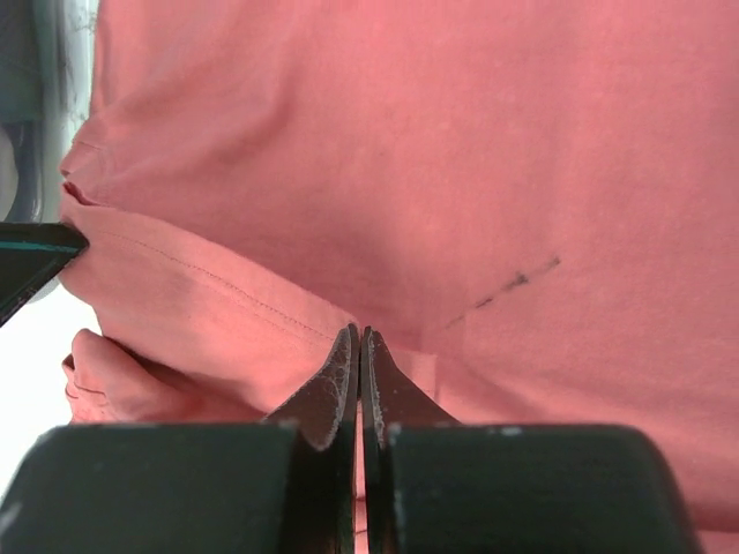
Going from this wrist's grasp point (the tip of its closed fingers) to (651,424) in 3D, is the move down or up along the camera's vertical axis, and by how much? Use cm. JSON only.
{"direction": "down", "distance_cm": 3.1}

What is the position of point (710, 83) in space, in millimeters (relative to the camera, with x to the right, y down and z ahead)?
(109, -62, 141)

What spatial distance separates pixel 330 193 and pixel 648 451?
181 millimetres

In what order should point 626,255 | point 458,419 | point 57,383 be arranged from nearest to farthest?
point 626,255 < point 458,419 < point 57,383

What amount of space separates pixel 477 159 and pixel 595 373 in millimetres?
91

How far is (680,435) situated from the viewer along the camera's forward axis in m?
0.15

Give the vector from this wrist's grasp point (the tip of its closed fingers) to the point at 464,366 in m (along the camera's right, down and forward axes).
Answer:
(0.042, 0.015, 0.036)

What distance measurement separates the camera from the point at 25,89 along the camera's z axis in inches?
10.14

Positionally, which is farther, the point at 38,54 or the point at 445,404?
the point at 38,54

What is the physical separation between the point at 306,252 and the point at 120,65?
0.523 feet

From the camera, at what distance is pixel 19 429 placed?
0.34 meters

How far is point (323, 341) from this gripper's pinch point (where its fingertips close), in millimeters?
28

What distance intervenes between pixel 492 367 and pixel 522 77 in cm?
11.1

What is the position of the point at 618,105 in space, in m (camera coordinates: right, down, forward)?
(0.086, -0.059, 0.152)

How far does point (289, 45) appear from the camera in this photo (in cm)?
20.4

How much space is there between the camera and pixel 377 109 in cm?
18.9

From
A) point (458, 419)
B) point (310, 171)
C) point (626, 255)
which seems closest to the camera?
point (626, 255)

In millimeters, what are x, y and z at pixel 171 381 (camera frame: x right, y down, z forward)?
(-96, 51, 220)

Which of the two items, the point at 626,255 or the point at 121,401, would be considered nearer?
the point at 626,255

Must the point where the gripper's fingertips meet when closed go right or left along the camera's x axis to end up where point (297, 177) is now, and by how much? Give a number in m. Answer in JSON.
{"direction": "left", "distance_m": 0.030}

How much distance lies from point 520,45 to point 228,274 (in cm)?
14.0

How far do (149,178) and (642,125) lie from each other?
0.694 feet

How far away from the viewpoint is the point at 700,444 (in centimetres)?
15.3

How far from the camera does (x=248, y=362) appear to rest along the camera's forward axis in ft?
0.64

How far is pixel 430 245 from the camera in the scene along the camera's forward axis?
0.19 m

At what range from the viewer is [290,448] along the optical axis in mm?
35

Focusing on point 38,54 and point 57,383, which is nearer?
point 38,54
